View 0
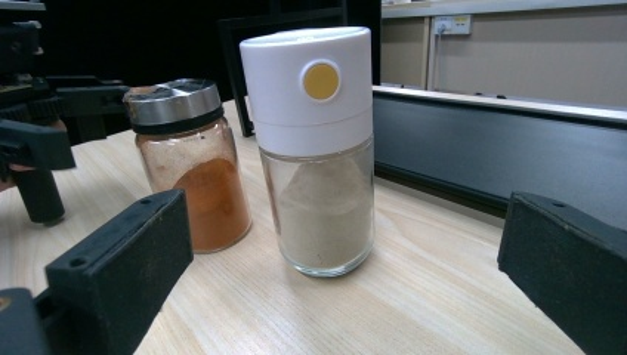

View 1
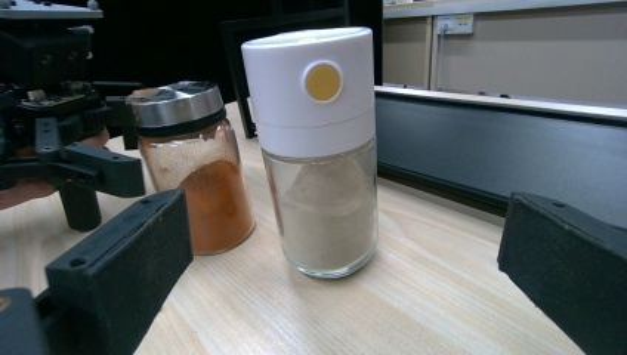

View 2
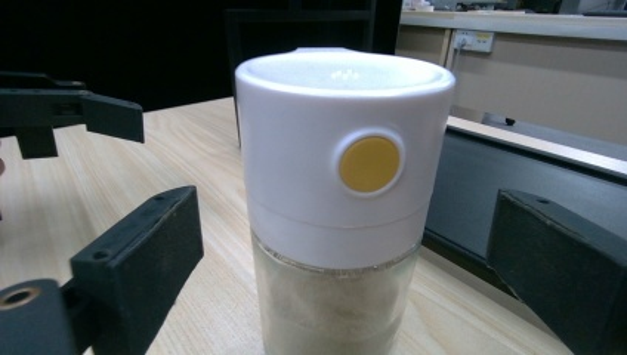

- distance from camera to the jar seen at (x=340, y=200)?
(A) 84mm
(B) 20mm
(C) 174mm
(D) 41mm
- A
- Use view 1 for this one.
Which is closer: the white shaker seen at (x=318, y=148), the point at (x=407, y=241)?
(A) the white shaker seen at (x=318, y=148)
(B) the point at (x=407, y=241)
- A
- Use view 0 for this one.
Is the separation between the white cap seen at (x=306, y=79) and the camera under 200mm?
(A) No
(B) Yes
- B
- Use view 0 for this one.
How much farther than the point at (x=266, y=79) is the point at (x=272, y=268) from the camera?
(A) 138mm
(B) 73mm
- B
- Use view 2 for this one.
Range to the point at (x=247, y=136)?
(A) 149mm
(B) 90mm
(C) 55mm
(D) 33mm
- B
